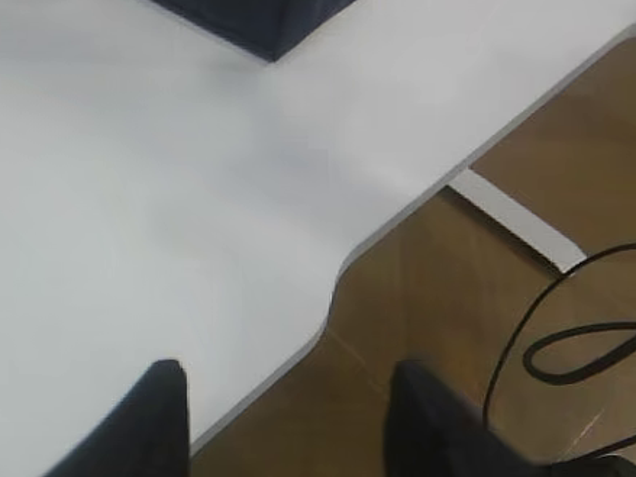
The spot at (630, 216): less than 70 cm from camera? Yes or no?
no

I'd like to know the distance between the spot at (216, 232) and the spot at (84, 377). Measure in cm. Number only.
11.2

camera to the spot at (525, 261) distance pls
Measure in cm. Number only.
134.8

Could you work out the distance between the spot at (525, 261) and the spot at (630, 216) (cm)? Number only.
24.4

